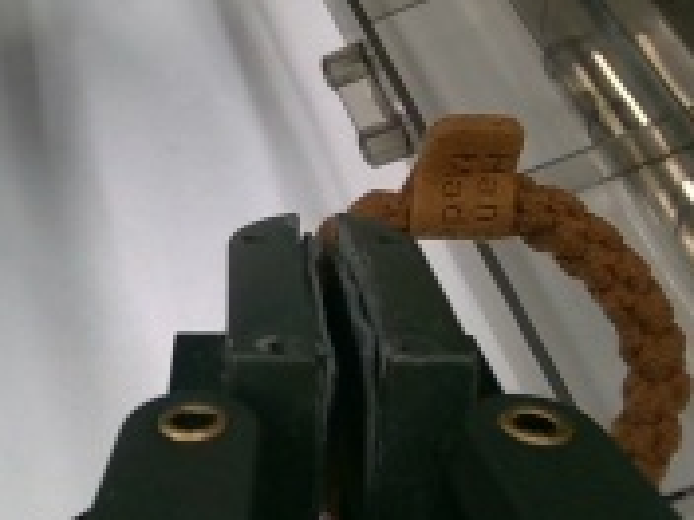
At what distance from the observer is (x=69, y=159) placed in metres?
0.269

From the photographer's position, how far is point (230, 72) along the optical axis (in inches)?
11.04

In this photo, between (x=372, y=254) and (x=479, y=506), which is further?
(x=372, y=254)

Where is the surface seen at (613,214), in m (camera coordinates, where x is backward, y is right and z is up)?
(-0.248, 0.072, 0.013)

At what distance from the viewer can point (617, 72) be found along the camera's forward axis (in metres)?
0.244

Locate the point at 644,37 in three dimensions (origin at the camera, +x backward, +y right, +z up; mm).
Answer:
(-221, 72, 55)

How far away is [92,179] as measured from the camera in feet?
0.867

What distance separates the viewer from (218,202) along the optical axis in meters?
0.258

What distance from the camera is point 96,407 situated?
0.756ft

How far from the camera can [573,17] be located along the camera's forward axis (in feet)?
0.815

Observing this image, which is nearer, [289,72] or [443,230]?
[443,230]

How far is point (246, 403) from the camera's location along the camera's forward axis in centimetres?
7.5

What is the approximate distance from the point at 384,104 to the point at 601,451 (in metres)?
0.149

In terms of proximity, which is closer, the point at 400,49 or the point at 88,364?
the point at 88,364

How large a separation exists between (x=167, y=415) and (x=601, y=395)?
0.175 m

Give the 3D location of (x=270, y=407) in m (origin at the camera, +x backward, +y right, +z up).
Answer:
(-0.076, -0.007, -0.013)

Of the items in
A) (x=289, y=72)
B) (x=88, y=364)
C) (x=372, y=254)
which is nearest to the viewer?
(x=372, y=254)

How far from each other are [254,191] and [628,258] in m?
0.172

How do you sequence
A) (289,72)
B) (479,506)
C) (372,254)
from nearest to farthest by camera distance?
(479,506), (372,254), (289,72)

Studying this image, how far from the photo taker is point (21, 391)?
234 mm

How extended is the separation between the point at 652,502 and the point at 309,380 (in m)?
0.028

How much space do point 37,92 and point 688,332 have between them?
0.213 m

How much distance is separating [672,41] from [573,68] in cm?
5.3
